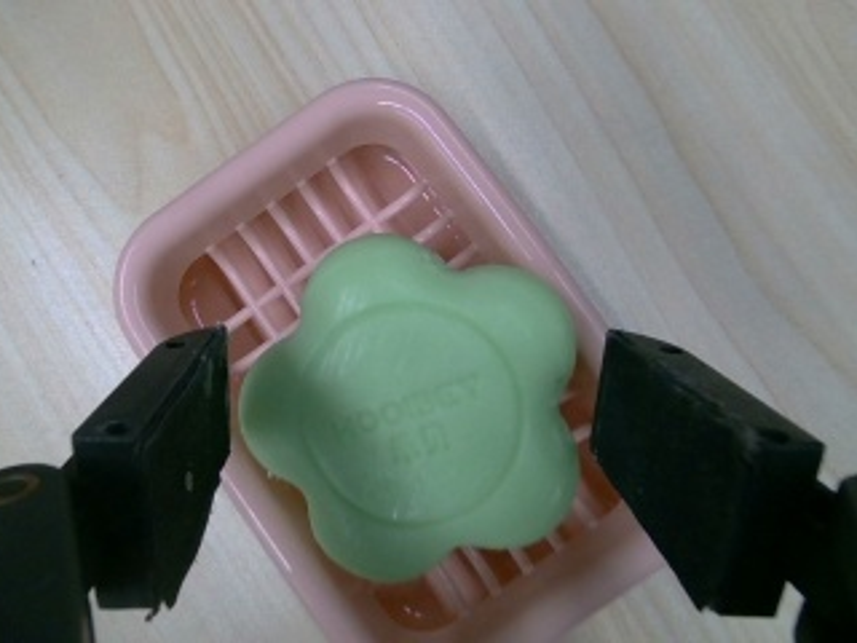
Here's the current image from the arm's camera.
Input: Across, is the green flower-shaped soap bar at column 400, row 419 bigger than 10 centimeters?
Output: nope
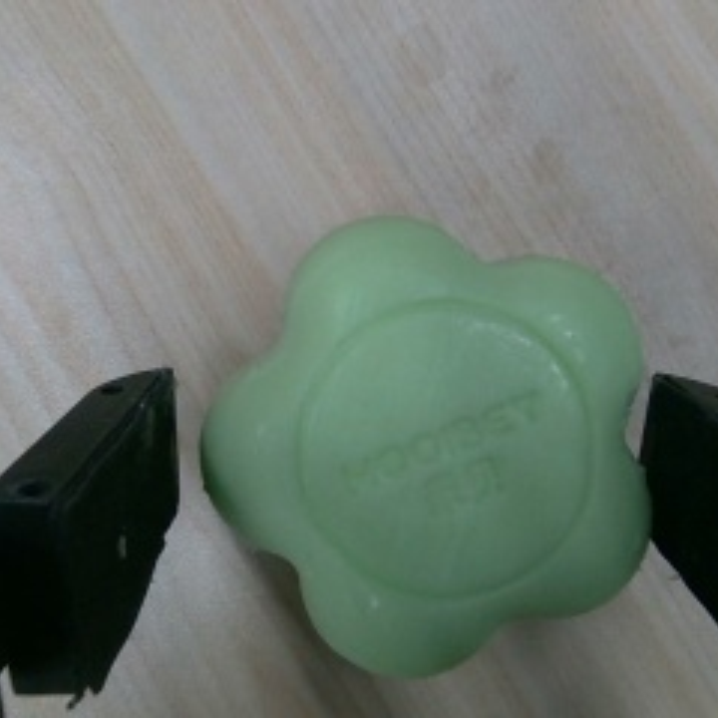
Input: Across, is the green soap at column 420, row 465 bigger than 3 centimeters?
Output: yep
